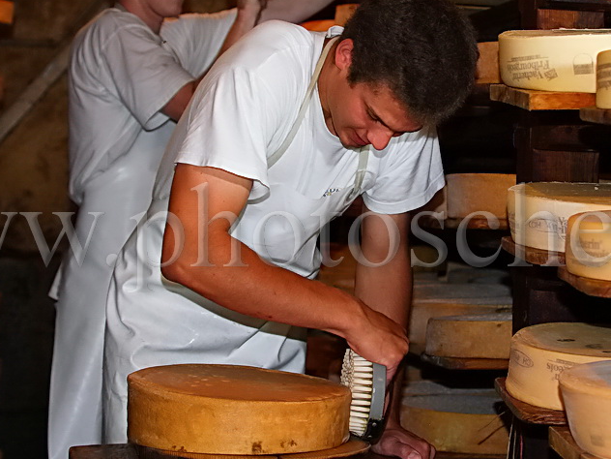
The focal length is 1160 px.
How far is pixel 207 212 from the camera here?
2.59 metres

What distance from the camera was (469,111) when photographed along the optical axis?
3.86 m

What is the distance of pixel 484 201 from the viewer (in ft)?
11.4

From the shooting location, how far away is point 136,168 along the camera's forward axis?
4.19 m

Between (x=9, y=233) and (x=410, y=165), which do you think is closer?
(x=410, y=165)

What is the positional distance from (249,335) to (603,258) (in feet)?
4.10

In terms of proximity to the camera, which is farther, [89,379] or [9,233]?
[9,233]

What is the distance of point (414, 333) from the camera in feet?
12.1

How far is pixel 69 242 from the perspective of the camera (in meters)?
4.21

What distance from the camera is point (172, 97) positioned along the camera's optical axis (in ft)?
12.8

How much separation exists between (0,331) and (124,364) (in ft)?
11.4

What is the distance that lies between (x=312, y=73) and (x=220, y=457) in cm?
102

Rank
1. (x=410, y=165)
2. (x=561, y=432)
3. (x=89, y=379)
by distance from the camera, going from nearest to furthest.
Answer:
1. (x=561, y=432)
2. (x=410, y=165)
3. (x=89, y=379)

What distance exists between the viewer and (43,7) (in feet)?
21.2

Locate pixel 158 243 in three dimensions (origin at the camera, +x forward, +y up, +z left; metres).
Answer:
(3.08, -0.04, 0.39)

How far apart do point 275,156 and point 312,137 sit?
0.35ft

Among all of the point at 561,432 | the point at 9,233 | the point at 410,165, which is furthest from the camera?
the point at 9,233

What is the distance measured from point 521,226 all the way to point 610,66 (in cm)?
51

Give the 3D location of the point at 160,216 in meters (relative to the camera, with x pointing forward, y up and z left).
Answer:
(3.09, 0.03, 0.38)

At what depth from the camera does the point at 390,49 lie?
96.5 inches

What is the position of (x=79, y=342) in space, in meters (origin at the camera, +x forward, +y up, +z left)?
(4.02, -0.39, 0.77)

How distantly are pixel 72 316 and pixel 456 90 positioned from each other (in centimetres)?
205

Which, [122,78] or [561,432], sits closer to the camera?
[561,432]
